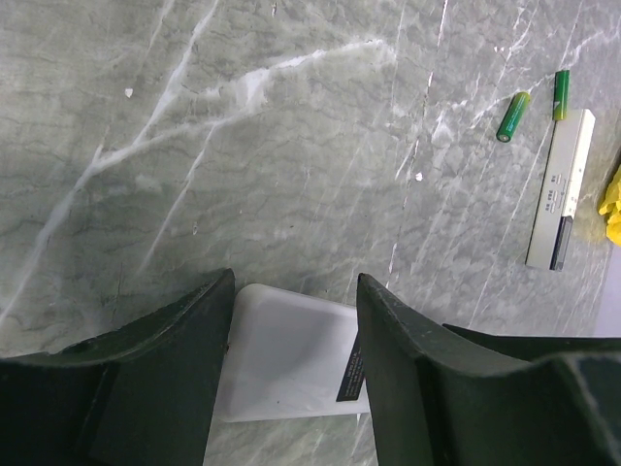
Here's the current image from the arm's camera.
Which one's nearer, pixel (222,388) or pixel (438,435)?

Pixel (438,435)

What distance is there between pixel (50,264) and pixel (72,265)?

0.6 cm

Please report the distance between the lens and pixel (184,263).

14.0 cm

